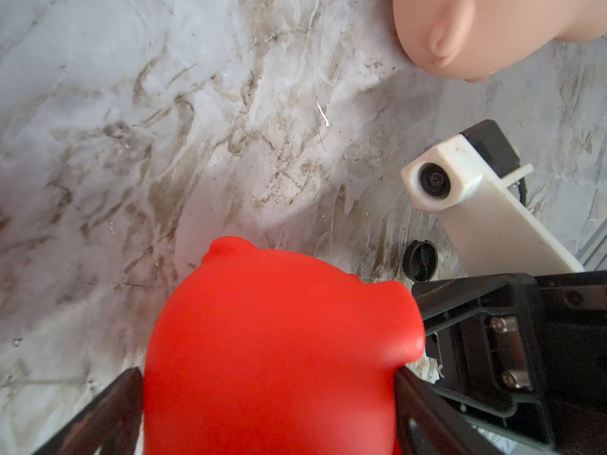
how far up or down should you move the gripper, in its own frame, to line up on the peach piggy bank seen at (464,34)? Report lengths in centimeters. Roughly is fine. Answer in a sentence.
The gripper's vertical error to the peach piggy bank seen at (464,34), expressed in its own frame, is 11 cm up.
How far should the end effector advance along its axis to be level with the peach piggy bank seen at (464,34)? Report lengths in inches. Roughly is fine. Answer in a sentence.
The gripper's remaining advance to be level with the peach piggy bank seen at (464,34) is 4 in.
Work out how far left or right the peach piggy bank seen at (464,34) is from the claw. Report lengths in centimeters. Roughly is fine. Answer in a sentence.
Laterally, the peach piggy bank seen at (464,34) lies away from the gripper tips by 10 cm right.
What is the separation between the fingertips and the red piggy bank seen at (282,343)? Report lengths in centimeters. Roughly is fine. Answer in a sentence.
The Euclidean distance from the gripper fingertips to the red piggy bank seen at (282,343) is 2 cm.
